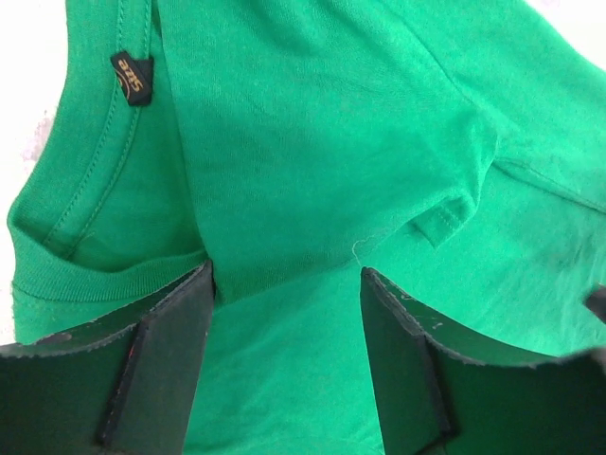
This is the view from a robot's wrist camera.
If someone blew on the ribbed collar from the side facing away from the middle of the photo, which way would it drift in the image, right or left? right
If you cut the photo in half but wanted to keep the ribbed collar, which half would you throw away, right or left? right
